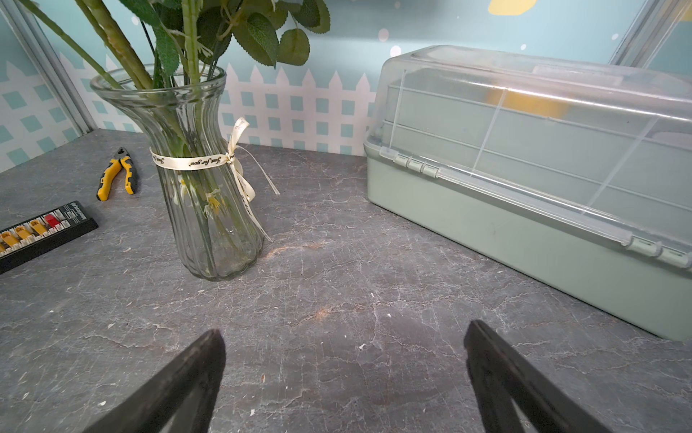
Prompt: Poking the ribbon seen at (183, 164) so it moves away from the image's vertical centre line: left or right side?
1: right 2: left
Response: 1: right

Prompt: If a printer prints this photo starting from its bottom edge, which of the ribbon seen at (183, 164) or the vase seen at (217, 235) gets printed first?
1: the ribbon 2: the vase
Response: 2: the vase

